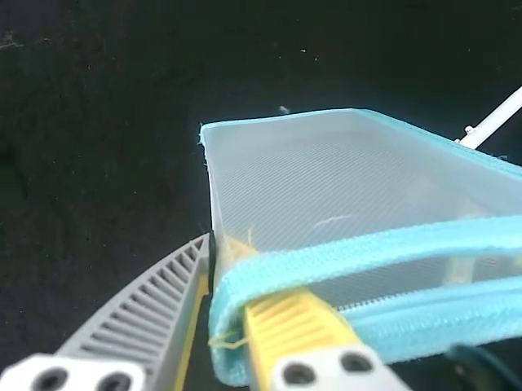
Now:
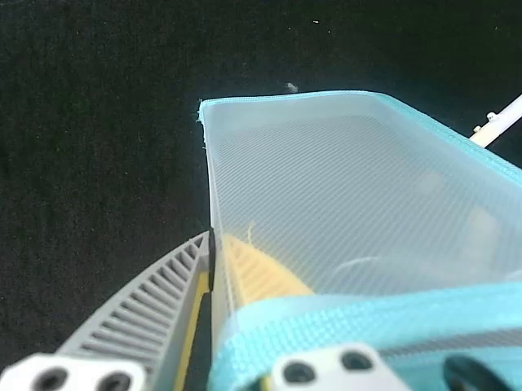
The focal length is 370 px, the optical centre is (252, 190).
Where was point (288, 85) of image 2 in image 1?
[280, 107]
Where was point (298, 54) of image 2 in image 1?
[288, 80]
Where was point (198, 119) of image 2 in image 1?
[199, 141]
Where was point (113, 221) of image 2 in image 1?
[123, 237]
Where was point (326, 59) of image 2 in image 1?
[313, 83]
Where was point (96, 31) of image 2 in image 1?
[106, 66]
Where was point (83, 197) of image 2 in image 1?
[96, 215]
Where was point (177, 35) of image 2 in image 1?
[178, 67]
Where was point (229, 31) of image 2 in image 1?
[225, 61]
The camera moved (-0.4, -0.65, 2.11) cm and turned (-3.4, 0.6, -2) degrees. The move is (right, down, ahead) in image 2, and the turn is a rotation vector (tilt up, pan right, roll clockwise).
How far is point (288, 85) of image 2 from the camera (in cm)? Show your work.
In image 1: (280, 107)
Lens distortion: small
With the camera's turn undone = (280, 107) rotated by (3.4, -0.6, 2) degrees = (280, 85)
Parallax in x = 280 - 288 = -8 px, too small to triangulate
Depth ~ 24.7 cm
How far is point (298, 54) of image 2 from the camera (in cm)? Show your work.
In image 1: (288, 80)
Lens distortion: small
With the camera's turn undone = (288, 80) rotated by (3.4, -0.6, 2) degrees = (289, 57)
Parallax in x = 289 - 298 = -9 px, too small to triangulate
Depth ~ 24.5 cm
